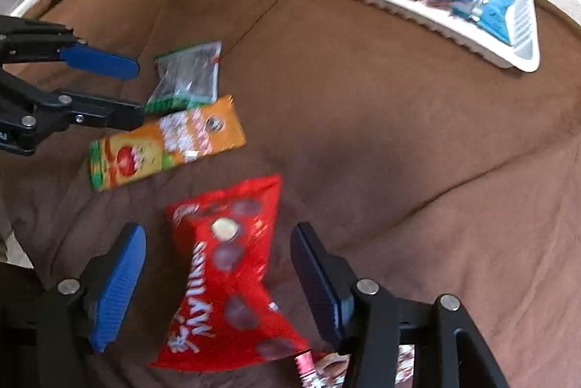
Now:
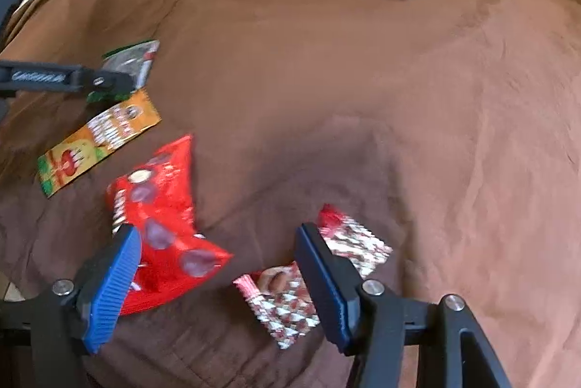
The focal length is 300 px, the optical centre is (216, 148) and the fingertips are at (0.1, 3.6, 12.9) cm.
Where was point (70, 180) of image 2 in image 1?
[125, 181]
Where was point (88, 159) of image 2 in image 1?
[151, 164]
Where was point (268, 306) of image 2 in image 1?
[318, 384]
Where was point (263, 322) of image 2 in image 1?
out of view
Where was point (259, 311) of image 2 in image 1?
out of view
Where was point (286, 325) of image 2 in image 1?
out of view
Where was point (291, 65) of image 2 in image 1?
[399, 121]
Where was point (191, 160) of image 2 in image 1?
[278, 209]
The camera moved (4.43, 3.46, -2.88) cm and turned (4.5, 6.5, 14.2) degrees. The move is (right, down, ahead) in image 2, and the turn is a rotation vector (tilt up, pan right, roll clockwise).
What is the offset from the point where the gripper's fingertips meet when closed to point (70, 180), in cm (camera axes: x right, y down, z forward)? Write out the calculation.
In image 1: (125, 181)
Lens distortion: large, but it has little effect on this depth
Without the rotation = (125, 181) rotated by (-4.5, -6.5, -14.2) degrees = (100, 234)
Shift in y = 234 - 180 = 54 px
Pixels from centre = 234 - 148 = 86 px
Depth = (focal length * move down - pixels from centre * move ahead) / shift = (300 * 3.46 - 86 * (-2.88)) / 54 = (1038 - (-247.68)) / 54 = 1285.68 / 54 = 23.8 cm
Right of the camera ~ -12.6 cm
Down from the camera ~ 2.8 cm
Offset = (right, down, depth) - fingertips = (-12.6, 2.8, 23.8) - (0.1, 3.6, 12.9) = (-12.7, -0.8, 10.9) cm
Would closing now pinch that exact spot? no
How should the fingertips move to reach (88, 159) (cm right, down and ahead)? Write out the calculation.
In image 1: (151, 164)
Lens distortion: small
Without the rotation = (151, 164) rotated by (-4.5, -6.5, -14.2) degrees = (123, 209)
Shift in y = 209 - 159 = 50 px
Pixels from centre = 209 - 148 = 61 px
Depth = (focal length * move down - pixels from centre * move ahead) / shift = (300 * 3.46 - 61 * (-2.88)) / 50 = (1038 - (-175.68)) / 50 = 1213.68 / 50 = 24.3 cm
Right of the camera ~ -11.1 cm
Down from the camera ~ 1.0 cm
Offset = (right, down, depth) - fingertips = (-11.1, 1.0, 24.3) - (0.1, 3.6, 12.9) = (-11.2, -2.6, 11.4) cm
Would closing now pinch that exact spot? no
